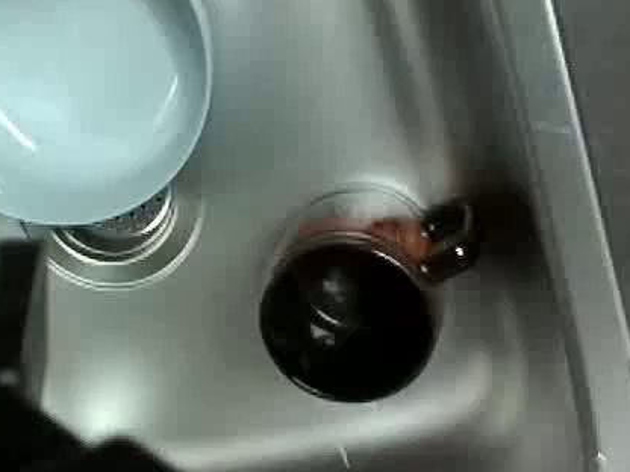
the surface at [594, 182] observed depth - 0.50 meters.
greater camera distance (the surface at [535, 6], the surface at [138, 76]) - The surface at [138, 76].
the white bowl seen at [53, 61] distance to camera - 0.64 meters.
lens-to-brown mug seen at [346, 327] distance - 0.59 meters.
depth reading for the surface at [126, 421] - 0.70 meters.
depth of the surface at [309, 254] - 0.58 meters.
